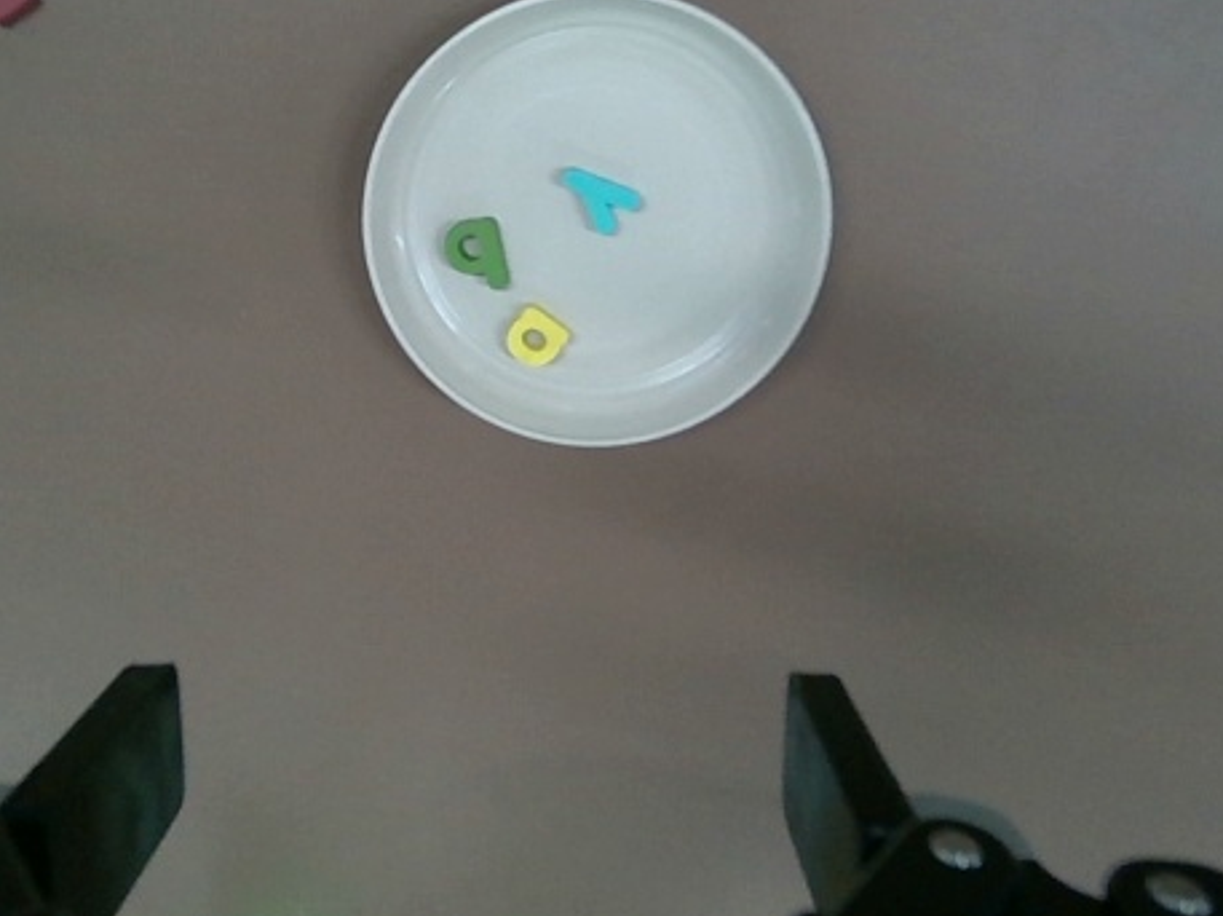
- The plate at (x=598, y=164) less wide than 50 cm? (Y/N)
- Y.
